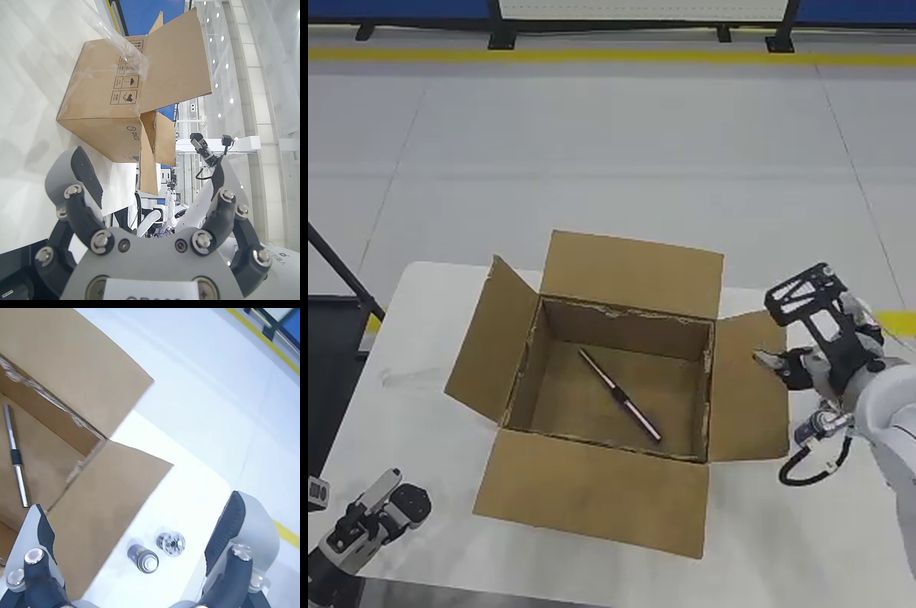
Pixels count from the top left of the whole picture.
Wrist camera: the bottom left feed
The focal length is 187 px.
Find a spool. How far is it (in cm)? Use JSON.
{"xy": [170, 544], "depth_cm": 41.7}
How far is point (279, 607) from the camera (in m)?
1.21
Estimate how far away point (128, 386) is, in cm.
28.9
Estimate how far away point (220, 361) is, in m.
1.38
